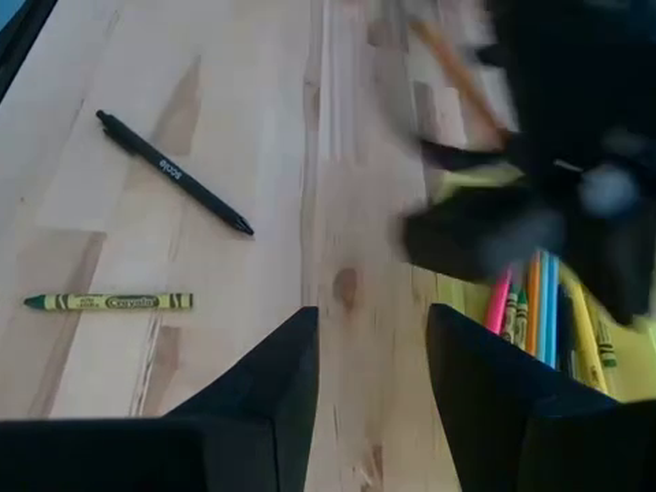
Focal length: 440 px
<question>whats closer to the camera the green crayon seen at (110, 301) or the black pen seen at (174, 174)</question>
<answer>the green crayon</answer>
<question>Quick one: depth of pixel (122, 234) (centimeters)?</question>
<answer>roughly 28.2 cm</answer>
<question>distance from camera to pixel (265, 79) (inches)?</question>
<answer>roughly 14.9 in</answer>
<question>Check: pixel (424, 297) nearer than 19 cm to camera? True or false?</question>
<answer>false</answer>
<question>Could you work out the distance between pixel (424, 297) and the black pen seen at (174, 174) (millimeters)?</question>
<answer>roughly 193 mm</answer>
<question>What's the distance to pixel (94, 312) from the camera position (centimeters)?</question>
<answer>roughly 25.5 cm</answer>
